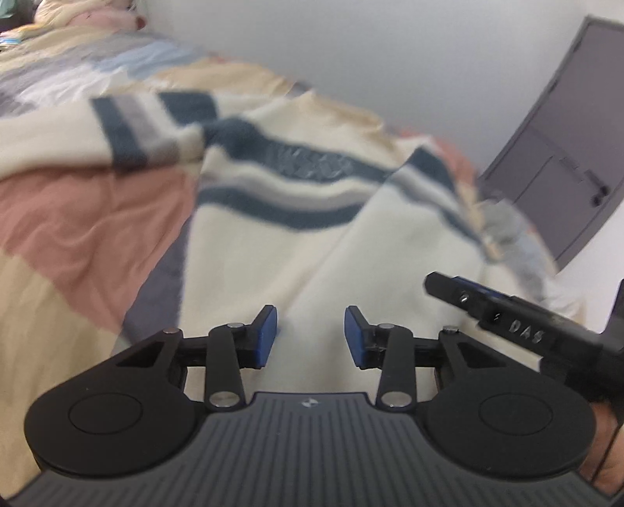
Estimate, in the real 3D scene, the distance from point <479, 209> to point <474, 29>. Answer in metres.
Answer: 1.370
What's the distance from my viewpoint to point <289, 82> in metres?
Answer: 0.623
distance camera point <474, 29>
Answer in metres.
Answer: 1.146
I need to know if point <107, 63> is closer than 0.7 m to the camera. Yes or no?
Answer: Yes
